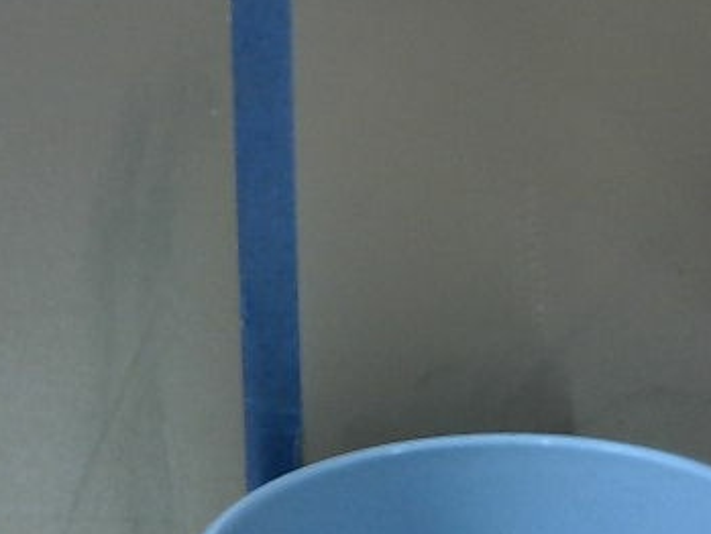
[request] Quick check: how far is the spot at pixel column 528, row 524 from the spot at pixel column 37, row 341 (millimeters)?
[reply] 88 millimeters
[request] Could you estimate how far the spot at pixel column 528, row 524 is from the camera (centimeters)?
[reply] 15.0 centimeters
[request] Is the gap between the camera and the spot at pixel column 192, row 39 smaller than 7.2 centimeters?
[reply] no
